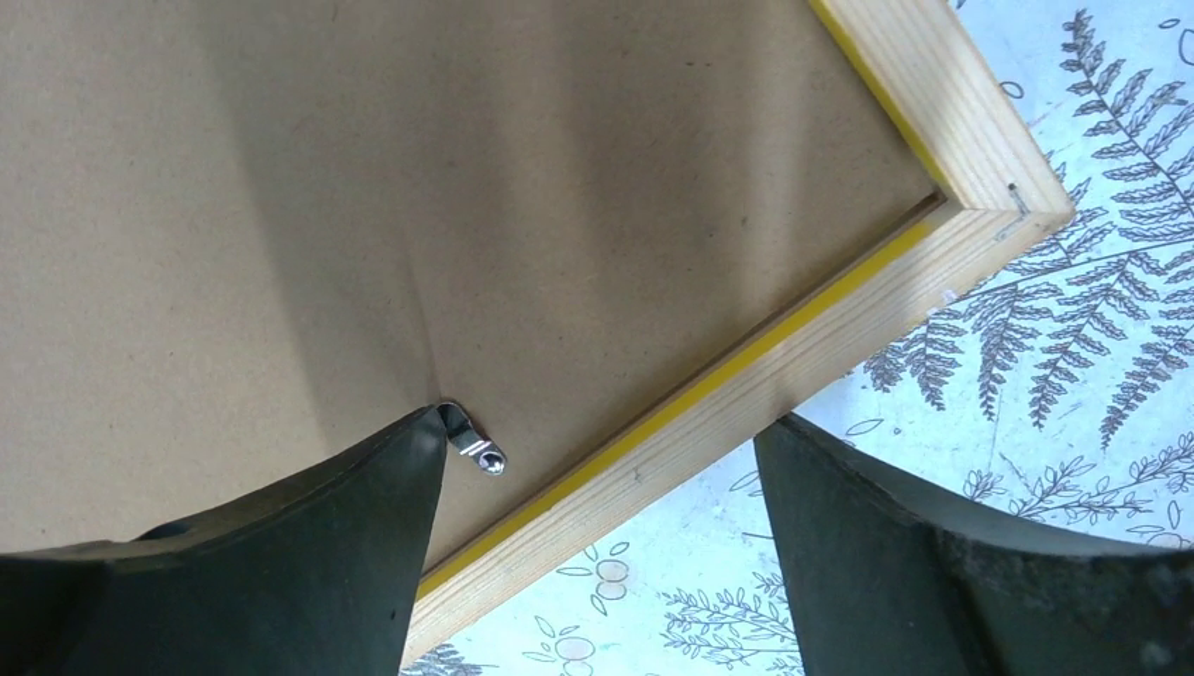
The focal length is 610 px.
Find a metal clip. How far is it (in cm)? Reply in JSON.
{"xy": [475, 444], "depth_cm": 15.3}
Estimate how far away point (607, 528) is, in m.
0.153
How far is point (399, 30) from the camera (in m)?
0.117
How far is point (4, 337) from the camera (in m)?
0.151
